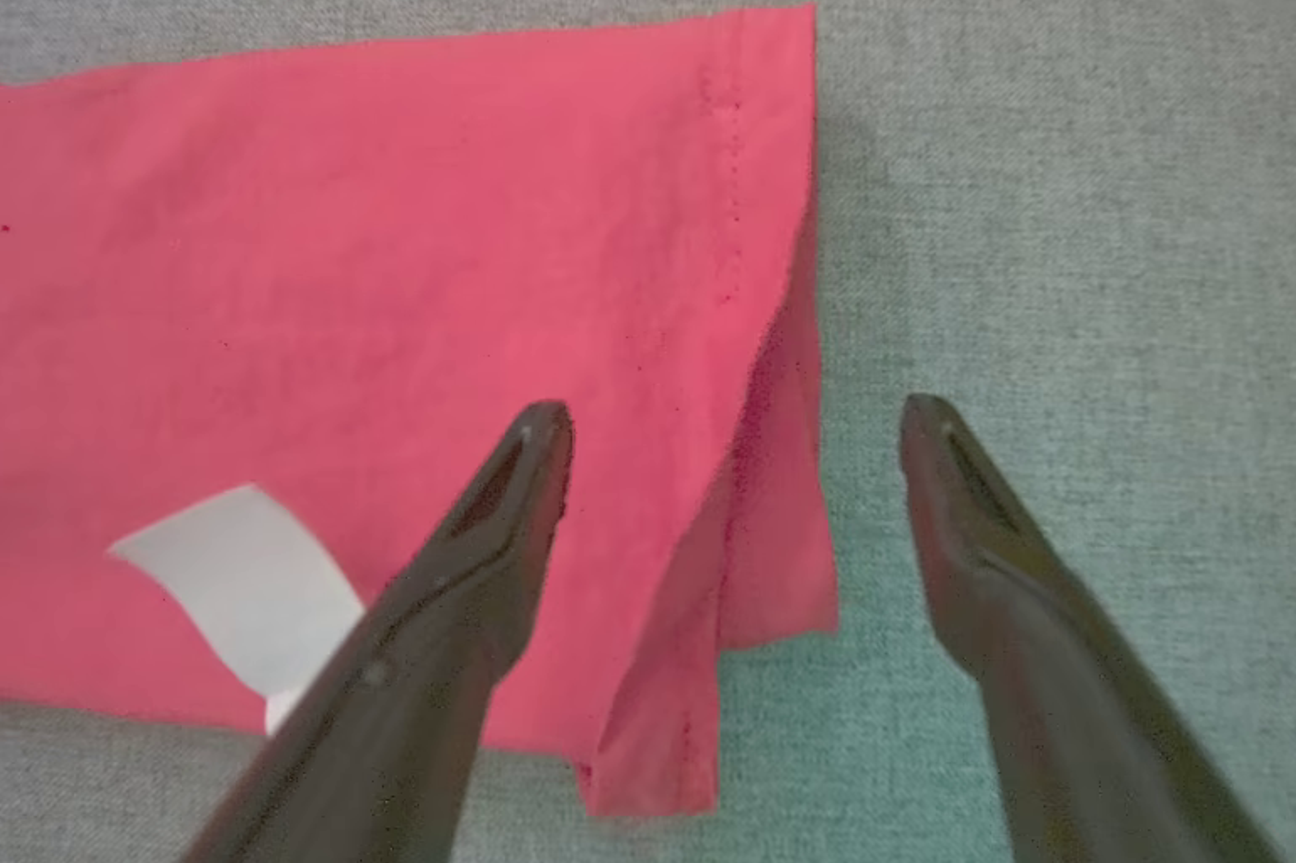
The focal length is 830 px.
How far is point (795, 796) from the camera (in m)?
0.133
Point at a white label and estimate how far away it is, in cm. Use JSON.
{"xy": [239, 576], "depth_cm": 12.2}
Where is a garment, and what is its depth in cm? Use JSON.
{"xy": [231, 275], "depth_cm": 14.2}
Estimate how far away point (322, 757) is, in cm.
6.2
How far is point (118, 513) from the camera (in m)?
0.137
